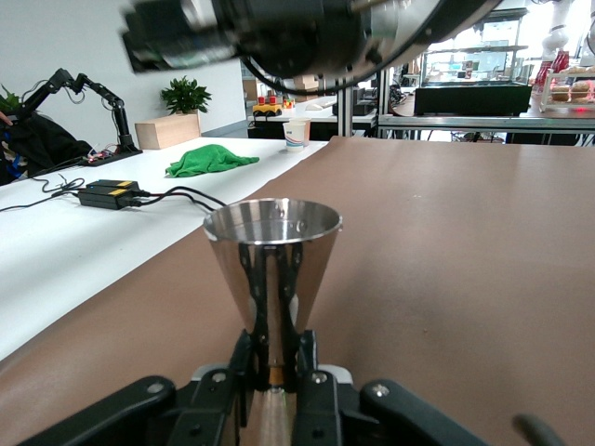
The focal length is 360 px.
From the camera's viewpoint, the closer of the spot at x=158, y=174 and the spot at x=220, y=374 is the spot at x=220, y=374.
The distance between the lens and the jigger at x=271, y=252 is 111 mm.
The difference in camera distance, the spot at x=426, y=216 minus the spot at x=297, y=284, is 479 mm.
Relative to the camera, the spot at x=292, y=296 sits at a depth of 122 mm.
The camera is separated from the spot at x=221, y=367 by 126 mm.
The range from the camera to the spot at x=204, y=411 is 96 mm.
